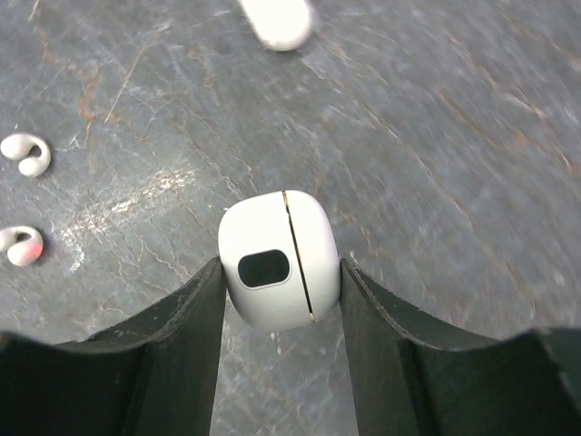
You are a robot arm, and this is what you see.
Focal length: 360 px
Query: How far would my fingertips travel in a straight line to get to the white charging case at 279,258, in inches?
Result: 0.8
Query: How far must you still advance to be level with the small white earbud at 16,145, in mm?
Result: 98
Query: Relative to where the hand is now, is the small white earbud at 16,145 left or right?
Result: left
